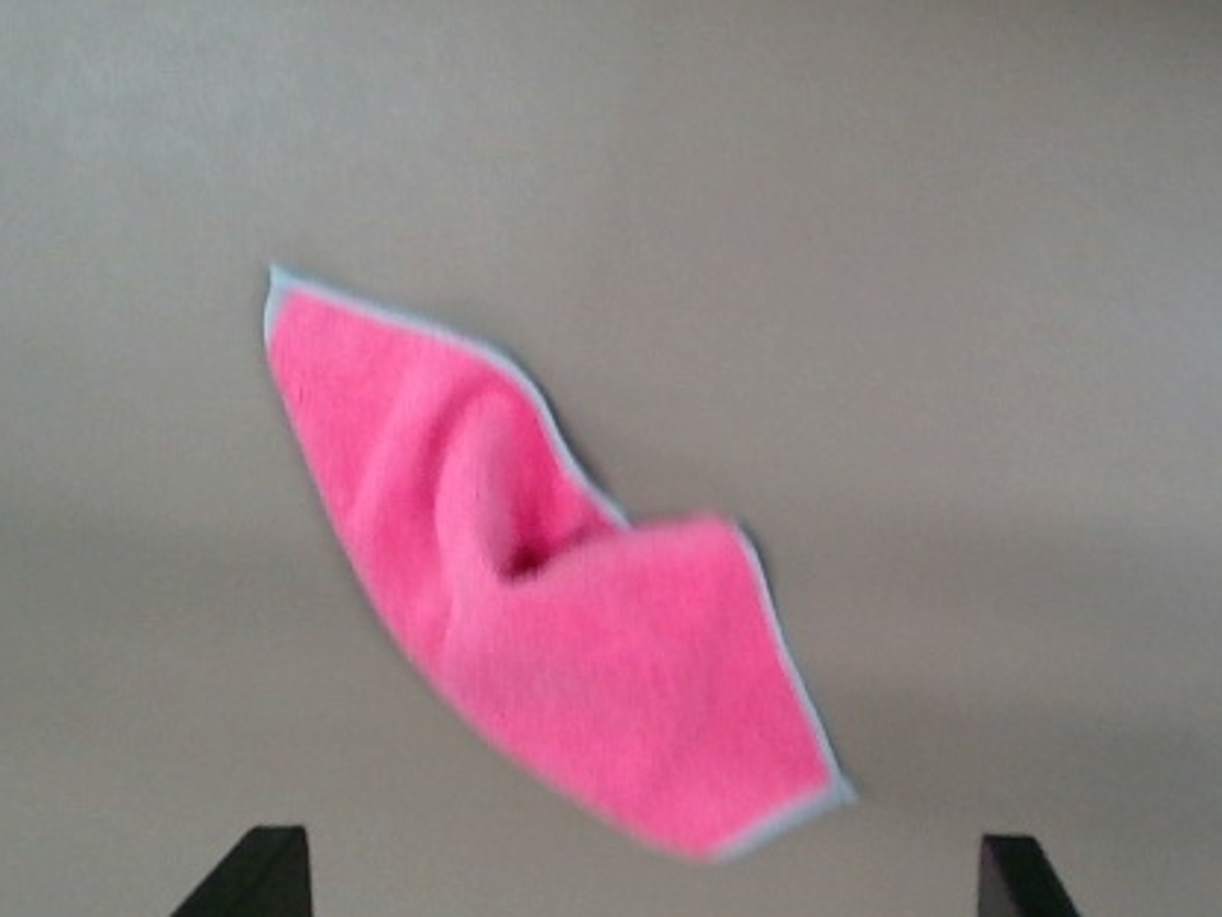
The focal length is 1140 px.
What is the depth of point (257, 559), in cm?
44.0
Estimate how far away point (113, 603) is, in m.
0.441
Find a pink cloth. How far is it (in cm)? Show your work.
Location: (615, 653)
Opposite edges: (277, 387), (837, 800)
Apparent size = √((837 − 277)² + (800 − 387)²) = 696 px
Actual size ≈ 27.1 cm
Depth = focal length × actual size ÷ apparent size = 1140 × 27.1 ÷ 696 = 44.4 cm
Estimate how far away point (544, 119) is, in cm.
42.2
